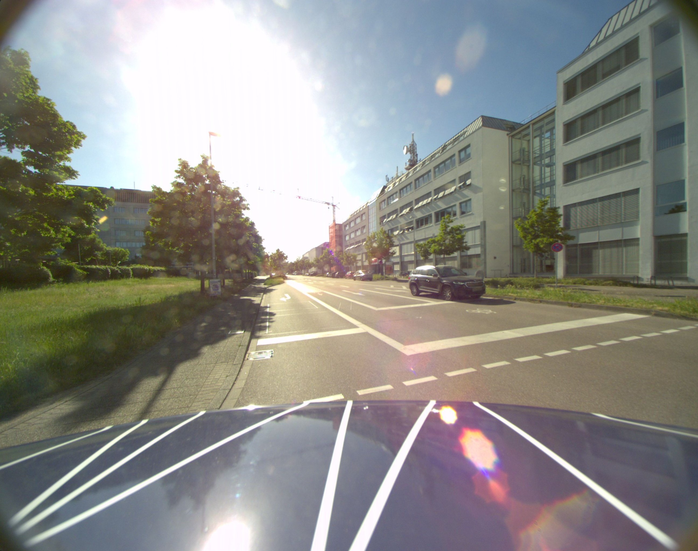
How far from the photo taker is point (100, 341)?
5097 millimetres

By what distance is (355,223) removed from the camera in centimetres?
7438

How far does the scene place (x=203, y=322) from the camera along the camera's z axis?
8224mm

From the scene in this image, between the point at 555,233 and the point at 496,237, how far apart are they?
12500 mm

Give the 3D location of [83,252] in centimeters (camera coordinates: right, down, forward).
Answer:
(-3363, -326, 3088)

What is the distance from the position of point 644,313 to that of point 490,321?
413 cm

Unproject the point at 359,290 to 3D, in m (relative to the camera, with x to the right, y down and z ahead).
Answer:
(0.75, 0.99, 20.48)

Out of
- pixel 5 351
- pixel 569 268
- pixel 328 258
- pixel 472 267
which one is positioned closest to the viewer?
pixel 5 351

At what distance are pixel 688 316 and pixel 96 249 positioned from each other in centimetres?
5076

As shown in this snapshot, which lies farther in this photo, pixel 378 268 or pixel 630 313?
pixel 378 268

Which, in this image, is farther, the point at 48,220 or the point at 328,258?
the point at 328,258

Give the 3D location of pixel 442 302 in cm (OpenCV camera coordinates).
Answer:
(446, 117, 1183)

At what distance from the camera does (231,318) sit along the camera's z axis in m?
8.88

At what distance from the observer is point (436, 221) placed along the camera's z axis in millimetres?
38543

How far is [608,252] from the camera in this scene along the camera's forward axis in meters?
19.1

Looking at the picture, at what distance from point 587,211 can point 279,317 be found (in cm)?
2956

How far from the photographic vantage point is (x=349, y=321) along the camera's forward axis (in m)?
8.46

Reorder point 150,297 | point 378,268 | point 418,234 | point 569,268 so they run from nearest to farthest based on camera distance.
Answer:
point 150,297, point 569,268, point 418,234, point 378,268

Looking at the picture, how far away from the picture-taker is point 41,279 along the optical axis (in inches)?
896

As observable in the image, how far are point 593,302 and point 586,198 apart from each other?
687 inches

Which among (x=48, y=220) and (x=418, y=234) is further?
(x=418, y=234)

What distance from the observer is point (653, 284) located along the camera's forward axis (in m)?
14.4

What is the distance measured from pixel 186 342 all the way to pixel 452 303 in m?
10.3
